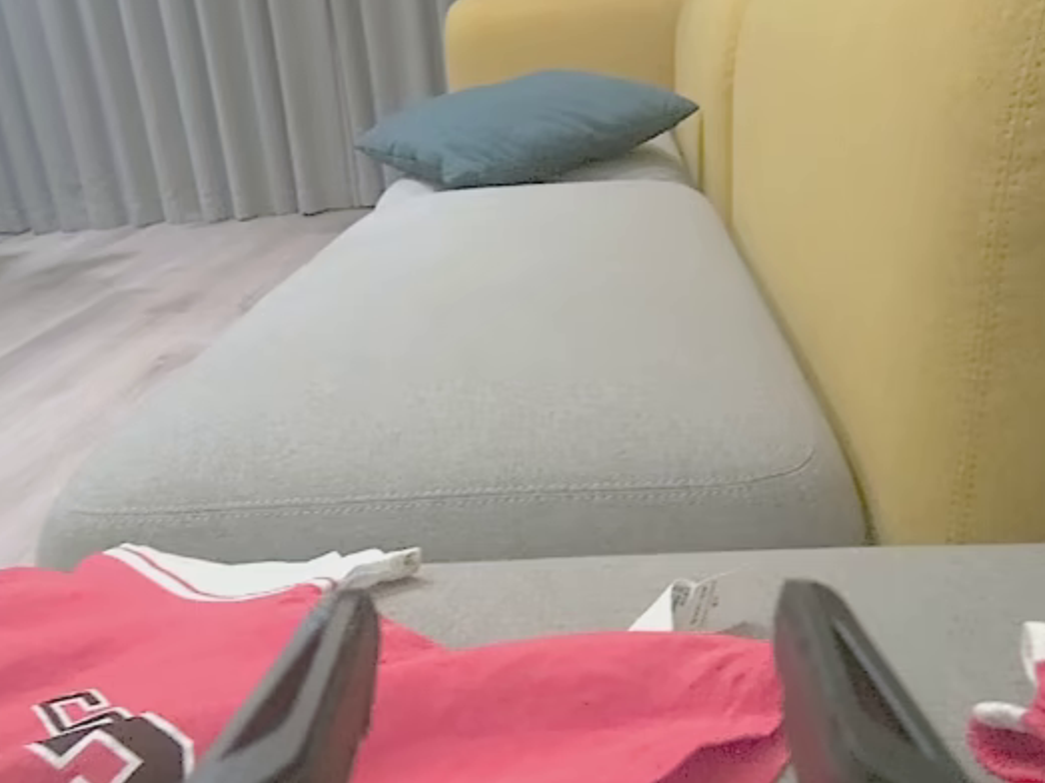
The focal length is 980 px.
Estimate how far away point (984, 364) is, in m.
0.521
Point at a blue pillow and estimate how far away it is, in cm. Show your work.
Location: (548, 122)
Opposite edges: (385, 163), (676, 94)
Size in pixels = √((676 − 385)² + (163 − 94)²) = 299 px
Real size ≈ 51.9 cm
Distance from the camera = focal length × real size ÷ size in pixels = 980 × 51.9 ÷ 299 = 170.1 cm
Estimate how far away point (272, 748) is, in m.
0.085
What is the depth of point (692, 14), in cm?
213.2
